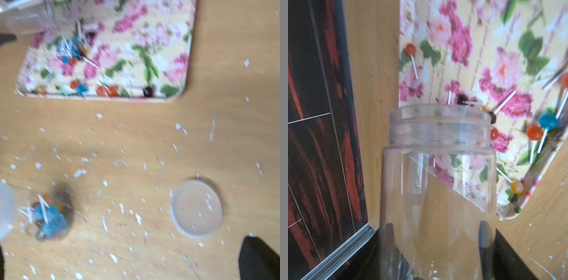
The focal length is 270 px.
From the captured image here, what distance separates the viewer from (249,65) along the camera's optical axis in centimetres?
33.8

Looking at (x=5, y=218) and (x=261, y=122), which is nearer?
(x=5, y=218)

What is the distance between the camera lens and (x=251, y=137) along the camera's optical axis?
318 mm

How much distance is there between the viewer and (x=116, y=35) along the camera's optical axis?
421 mm

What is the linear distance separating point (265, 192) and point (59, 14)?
0.429 m

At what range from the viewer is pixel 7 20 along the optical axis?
24.2 centimetres

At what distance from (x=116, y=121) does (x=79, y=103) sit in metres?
0.074

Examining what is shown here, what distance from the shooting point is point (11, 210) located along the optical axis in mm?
270

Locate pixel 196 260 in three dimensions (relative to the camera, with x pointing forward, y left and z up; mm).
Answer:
(307, -56, -113)

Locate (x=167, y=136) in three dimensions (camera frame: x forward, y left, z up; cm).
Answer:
(35.2, -3.4, 0.6)

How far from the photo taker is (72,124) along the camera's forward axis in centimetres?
40.8

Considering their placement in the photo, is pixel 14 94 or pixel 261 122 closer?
pixel 261 122

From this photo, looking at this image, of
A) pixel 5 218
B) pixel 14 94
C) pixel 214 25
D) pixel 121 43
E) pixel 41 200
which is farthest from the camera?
pixel 14 94

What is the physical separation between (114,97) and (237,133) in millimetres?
168

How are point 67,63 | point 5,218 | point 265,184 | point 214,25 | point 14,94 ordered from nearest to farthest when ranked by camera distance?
point 5,218, point 265,184, point 214,25, point 67,63, point 14,94

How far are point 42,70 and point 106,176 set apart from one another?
0.222 metres

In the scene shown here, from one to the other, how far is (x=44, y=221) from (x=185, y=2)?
339 millimetres

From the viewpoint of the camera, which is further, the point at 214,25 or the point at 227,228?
the point at 214,25

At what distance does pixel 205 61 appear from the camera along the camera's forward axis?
14.16 inches

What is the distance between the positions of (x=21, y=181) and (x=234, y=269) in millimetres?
302

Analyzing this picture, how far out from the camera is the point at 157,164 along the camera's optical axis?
348 mm

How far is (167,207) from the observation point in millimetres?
331

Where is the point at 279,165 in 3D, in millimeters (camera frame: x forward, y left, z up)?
(302, -142, -22)
